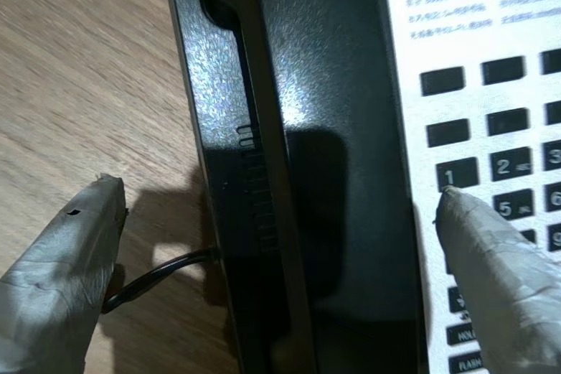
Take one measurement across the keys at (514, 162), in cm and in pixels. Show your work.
Actual size ≈ 1.4 cm
Edges: (491, 168), (530, 159)
Apparent size = √((530 - 491)² + (168 - 159)²) = 40 px
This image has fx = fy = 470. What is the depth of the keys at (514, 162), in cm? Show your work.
Depth = focal length × actual size / apparent size = 470 × 1.4 / 40 = 16.4 cm
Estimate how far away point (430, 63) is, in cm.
15.1
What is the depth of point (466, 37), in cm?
15.1
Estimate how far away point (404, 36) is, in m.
0.149
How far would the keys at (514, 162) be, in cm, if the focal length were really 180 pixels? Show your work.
Depth = focal length × actual size / apparent size = 180 × 1.4 / 40 = 6.3 cm
